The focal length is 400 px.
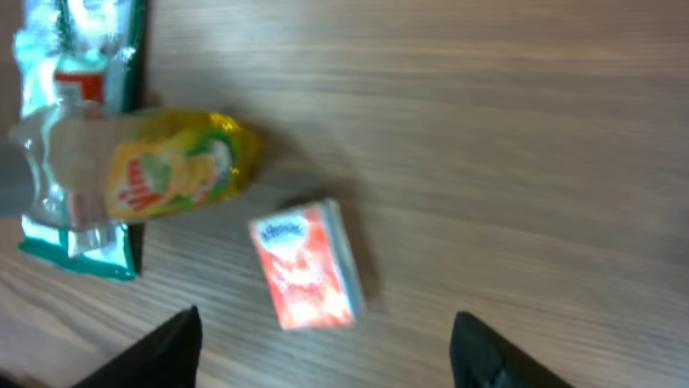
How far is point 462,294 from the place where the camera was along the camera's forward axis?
233 mm

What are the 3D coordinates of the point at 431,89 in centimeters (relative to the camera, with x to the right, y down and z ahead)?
(4.9, -5.9, 22.2)

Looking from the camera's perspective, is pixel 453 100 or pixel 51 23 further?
pixel 51 23

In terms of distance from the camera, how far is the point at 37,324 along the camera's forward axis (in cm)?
40.3

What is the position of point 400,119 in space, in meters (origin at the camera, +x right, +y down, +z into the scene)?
(0.032, -0.043, 0.231)

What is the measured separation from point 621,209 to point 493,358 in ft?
0.550

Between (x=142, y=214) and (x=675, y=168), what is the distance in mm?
259

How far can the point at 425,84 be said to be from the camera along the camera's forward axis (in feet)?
0.731

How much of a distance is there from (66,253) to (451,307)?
331 mm

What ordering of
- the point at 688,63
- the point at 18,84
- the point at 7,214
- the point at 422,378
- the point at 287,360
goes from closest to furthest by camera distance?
the point at 7,214, the point at 688,63, the point at 422,378, the point at 287,360, the point at 18,84

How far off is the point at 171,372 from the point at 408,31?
20.5cm

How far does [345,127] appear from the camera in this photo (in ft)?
0.799

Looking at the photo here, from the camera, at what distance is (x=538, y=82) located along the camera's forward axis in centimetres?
20.3

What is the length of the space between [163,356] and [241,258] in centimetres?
22.1

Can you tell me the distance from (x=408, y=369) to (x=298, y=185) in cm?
13.7

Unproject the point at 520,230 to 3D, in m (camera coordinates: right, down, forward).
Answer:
(0.095, 0.020, 0.217)

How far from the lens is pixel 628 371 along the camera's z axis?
0.684 feet

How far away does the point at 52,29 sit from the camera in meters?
0.306

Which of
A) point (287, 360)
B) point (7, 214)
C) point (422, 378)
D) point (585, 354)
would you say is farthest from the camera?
point (287, 360)

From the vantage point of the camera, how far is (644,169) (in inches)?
7.59

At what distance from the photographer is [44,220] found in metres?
0.161

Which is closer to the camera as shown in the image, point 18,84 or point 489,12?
point 489,12
